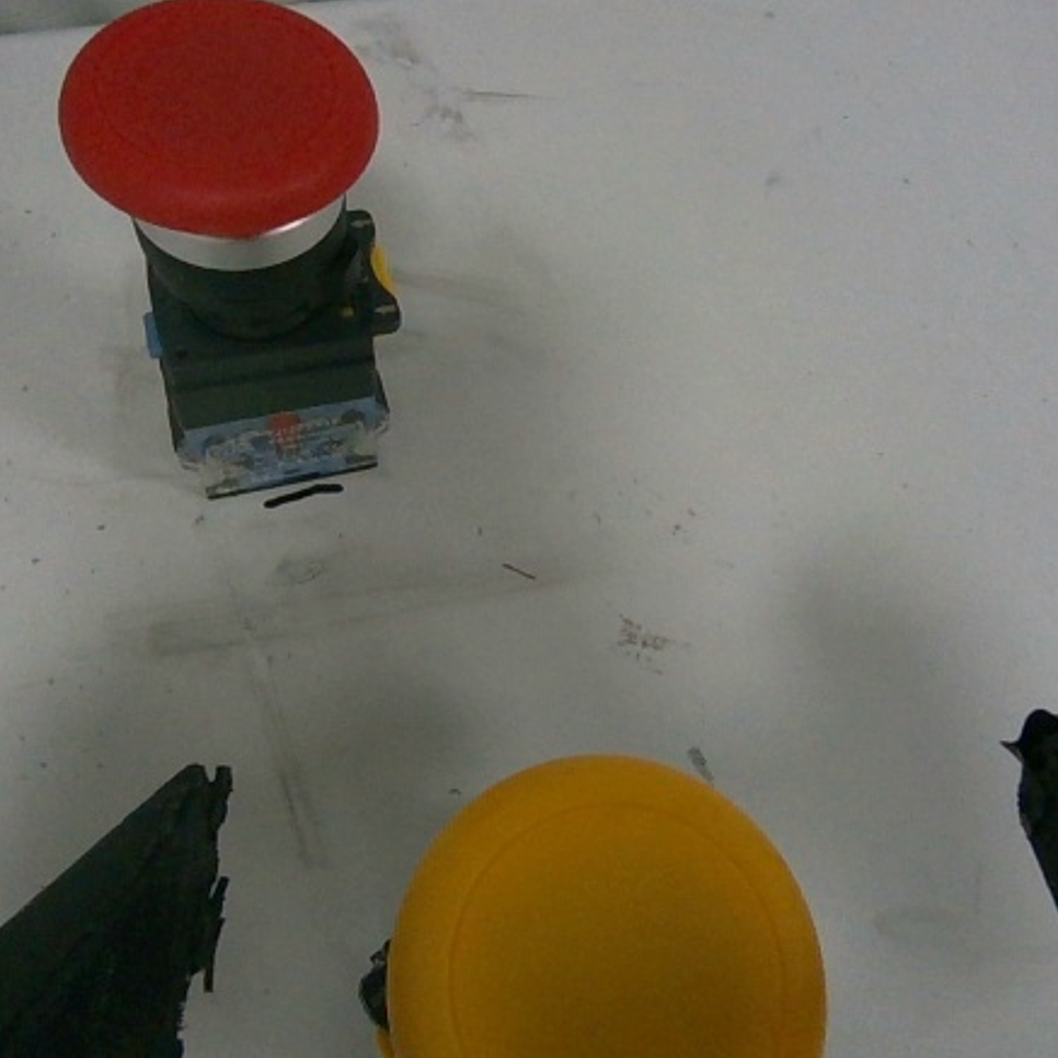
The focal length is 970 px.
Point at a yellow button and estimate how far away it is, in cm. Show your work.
Pixel: (601, 943)
Opposite edges: (393, 938), (817, 938)
Apparent size = 817 − 393 = 424 px
Actual size ≈ 3.8 cm
Depth = focal length × actual size ÷ apparent size = 970 × 3.8 ÷ 424 = 8.7 cm
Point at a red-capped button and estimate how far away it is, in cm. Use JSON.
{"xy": [219, 107], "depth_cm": 12.3}
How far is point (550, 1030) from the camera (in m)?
0.08
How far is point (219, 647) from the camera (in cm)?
16.9
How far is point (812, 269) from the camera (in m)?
0.22
